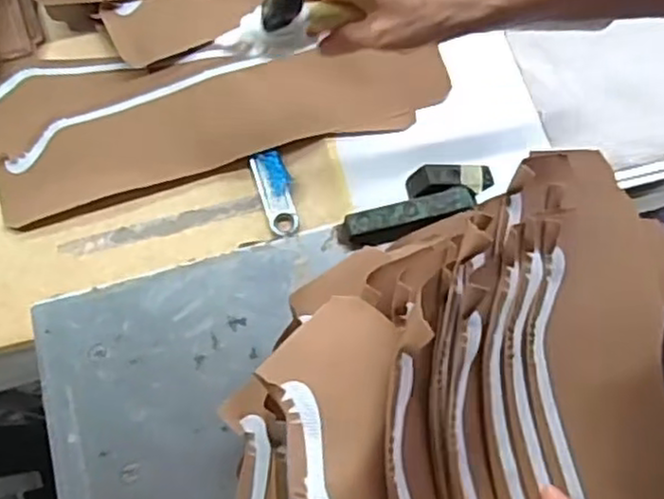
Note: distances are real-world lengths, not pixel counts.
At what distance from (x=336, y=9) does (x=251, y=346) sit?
9.34 inches

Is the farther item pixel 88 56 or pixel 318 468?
pixel 88 56

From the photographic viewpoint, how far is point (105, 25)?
24.24 inches

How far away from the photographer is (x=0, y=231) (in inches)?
22.68

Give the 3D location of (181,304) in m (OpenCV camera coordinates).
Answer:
(-0.097, 0.035, 0.443)

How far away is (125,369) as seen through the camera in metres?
0.431

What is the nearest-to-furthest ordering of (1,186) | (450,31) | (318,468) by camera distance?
1. (318,468)
2. (450,31)
3. (1,186)

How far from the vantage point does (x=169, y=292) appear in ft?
1.458

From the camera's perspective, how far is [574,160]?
0.432 meters

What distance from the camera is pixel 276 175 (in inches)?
23.31

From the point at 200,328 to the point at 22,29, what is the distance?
378 mm

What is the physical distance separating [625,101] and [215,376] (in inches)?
17.59

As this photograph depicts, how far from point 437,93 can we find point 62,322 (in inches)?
14.89

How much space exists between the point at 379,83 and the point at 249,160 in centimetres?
13.8

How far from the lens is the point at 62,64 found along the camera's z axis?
0.619 metres

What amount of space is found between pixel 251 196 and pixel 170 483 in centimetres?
25.2

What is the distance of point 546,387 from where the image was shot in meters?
0.382

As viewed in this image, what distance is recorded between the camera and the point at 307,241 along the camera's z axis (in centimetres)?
46.0

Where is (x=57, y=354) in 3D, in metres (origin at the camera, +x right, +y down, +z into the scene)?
(-0.173, 0.066, 0.430)

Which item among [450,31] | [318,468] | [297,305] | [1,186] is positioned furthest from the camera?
[1,186]

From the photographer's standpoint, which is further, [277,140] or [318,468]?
[277,140]

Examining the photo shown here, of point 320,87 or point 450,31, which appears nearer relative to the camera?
point 450,31

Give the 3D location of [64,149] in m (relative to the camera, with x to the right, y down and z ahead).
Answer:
(-0.236, -0.088, 0.590)
